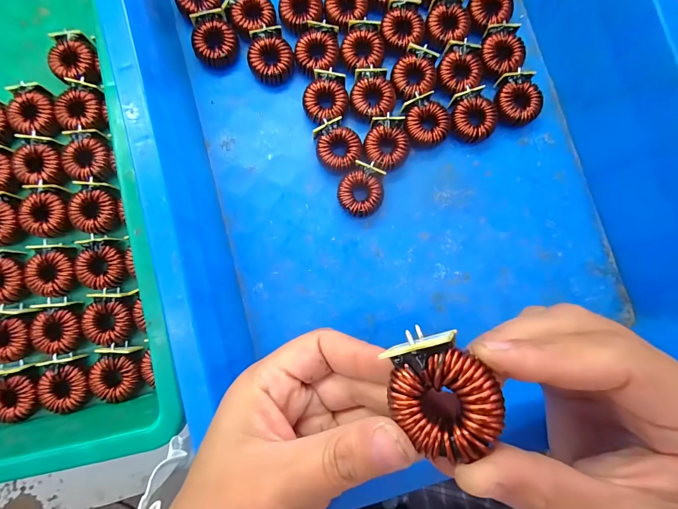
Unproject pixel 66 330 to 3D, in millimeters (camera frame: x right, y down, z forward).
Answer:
(-204, 57, 242)

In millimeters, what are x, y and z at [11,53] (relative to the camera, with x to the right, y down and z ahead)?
(-285, -175, 280)

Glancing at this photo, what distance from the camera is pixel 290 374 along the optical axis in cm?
14.2

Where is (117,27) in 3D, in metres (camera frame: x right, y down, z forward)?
(-0.127, -0.130, 0.184)

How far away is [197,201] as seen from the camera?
213 millimetres

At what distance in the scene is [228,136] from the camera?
0.269 metres

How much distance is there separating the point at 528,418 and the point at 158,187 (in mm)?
231

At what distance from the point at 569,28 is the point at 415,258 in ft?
0.696

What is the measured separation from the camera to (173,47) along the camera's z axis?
0.258 metres

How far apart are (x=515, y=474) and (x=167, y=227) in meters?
0.183

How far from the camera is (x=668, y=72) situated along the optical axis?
0.192m

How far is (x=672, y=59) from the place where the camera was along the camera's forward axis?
0.189m

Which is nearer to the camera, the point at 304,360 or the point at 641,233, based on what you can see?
the point at 304,360

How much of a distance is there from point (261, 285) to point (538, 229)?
23.3cm

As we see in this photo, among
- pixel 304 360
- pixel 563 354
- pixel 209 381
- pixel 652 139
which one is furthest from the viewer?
pixel 652 139

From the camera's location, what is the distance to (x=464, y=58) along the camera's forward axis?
26.3 cm

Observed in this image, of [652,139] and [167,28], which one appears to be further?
[167,28]

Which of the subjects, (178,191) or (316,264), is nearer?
(178,191)

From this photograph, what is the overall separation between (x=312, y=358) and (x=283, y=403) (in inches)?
0.87

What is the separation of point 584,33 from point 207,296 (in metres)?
0.325

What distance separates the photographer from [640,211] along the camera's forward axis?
9.23 inches

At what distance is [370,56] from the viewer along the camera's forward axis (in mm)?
264

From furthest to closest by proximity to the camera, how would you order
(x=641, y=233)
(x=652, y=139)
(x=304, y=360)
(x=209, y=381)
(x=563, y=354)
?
(x=641, y=233) > (x=652, y=139) > (x=209, y=381) > (x=304, y=360) > (x=563, y=354)
